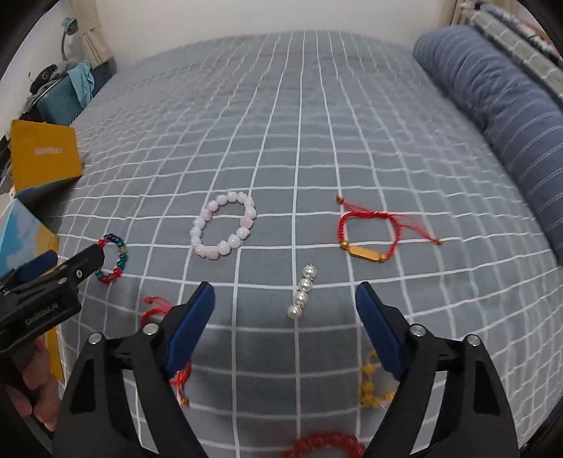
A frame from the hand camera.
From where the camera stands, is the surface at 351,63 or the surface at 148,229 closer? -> the surface at 148,229
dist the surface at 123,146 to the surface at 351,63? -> 0.683 meters
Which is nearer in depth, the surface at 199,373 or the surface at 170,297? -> the surface at 199,373
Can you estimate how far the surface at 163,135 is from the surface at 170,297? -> 0.310 meters
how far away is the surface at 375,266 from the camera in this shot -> 0.184 meters
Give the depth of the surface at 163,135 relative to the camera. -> 0.328 meters
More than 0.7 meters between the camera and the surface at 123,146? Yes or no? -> no
